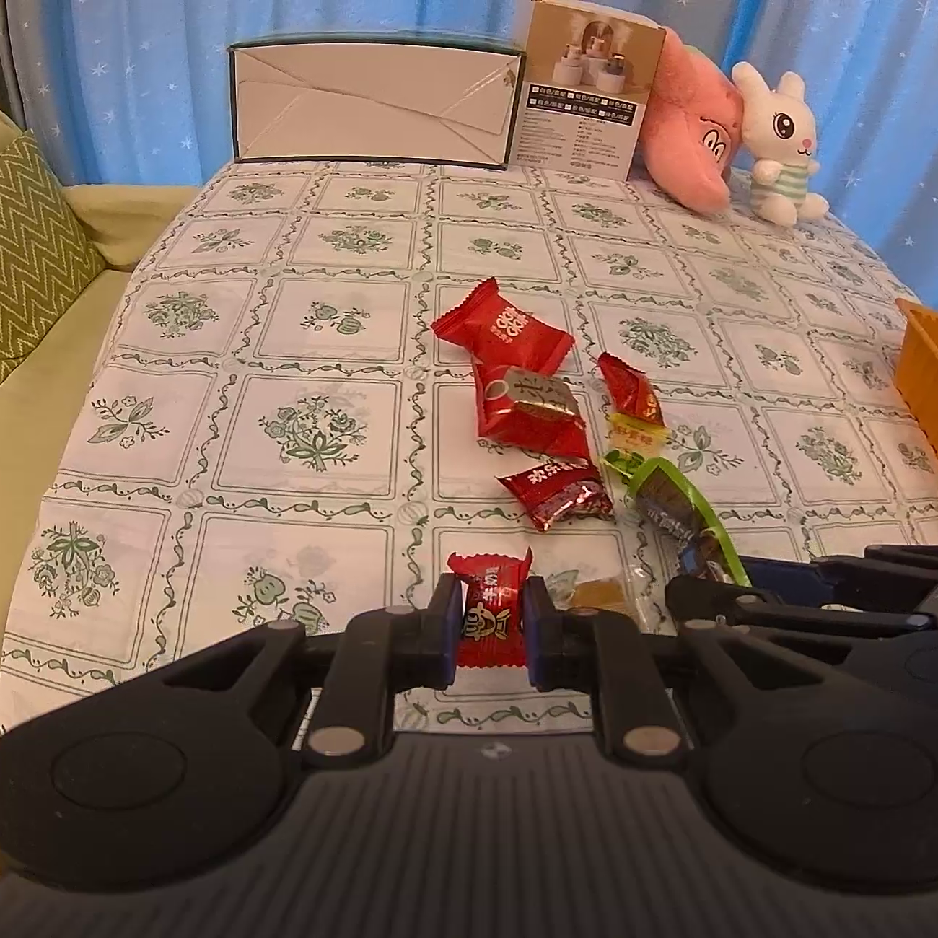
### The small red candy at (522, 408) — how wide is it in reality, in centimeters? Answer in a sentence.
The estimated width of the small red candy at (522, 408) is 3.5cm.

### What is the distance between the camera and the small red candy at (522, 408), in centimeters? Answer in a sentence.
The distance from the camera to the small red candy at (522, 408) is 24.1cm.

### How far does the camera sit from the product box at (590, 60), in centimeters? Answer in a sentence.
The product box at (590, 60) has a depth from the camera of 41.6cm.

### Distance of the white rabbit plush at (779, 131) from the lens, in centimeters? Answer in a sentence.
The white rabbit plush at (779, 131) lies at roughly 44.7cm from the camera.

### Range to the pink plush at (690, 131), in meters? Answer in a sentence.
In camera coordinates, the pink plush at (690, 131) has a depth of 0.472m.

